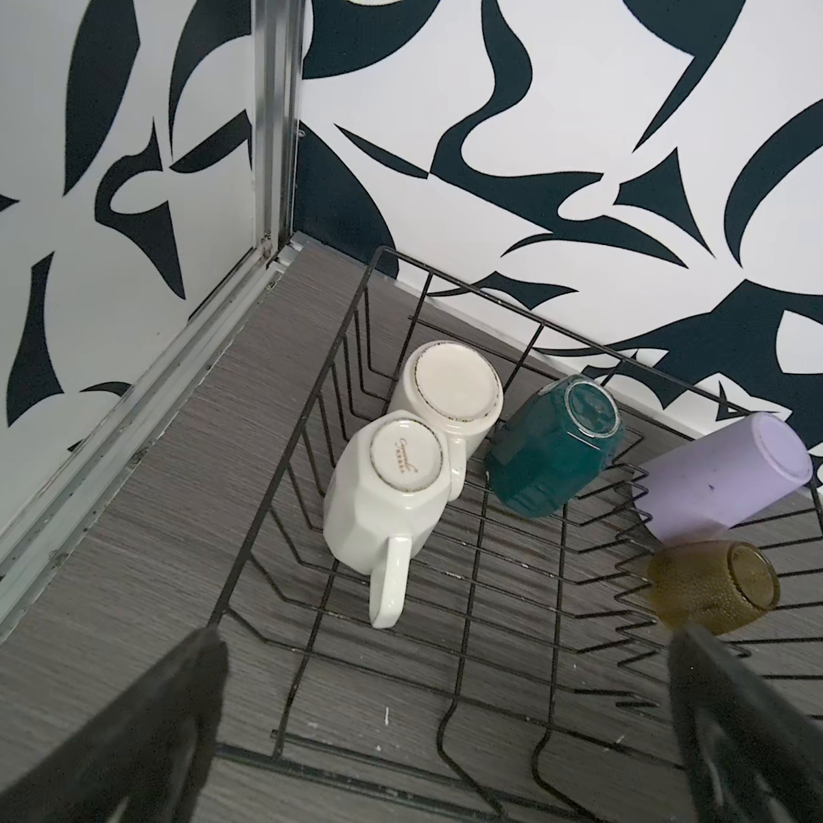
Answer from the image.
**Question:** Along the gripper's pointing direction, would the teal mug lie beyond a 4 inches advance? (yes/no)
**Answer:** yes

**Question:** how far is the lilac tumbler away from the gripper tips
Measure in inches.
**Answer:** approx. 14.6 inches

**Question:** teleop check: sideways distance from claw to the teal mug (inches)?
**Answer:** right 3.3 inches

